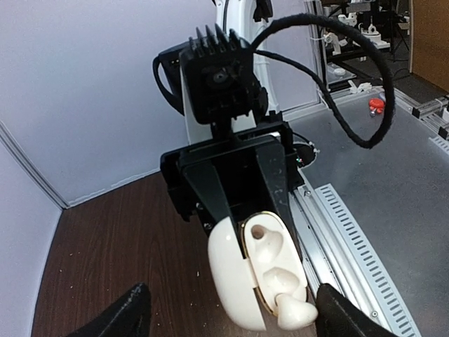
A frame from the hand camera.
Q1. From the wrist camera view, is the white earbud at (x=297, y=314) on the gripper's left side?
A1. No

